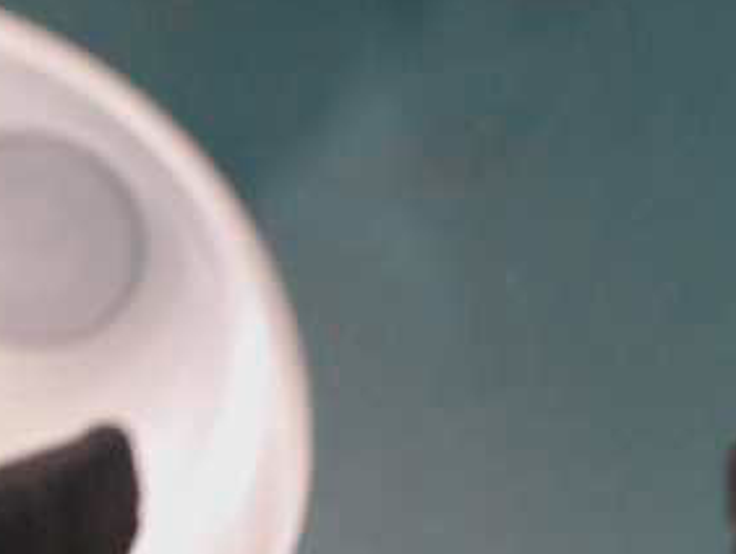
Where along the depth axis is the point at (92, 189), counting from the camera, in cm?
Looks like 23.1 cm.

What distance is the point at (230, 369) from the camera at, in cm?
About 21.8 cm from the camera.

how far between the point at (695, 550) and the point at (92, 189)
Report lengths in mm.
My estimate is 101 mm.

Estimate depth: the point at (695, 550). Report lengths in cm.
About 24.6 cm from the camera.

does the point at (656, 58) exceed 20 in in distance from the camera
no

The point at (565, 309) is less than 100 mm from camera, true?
no

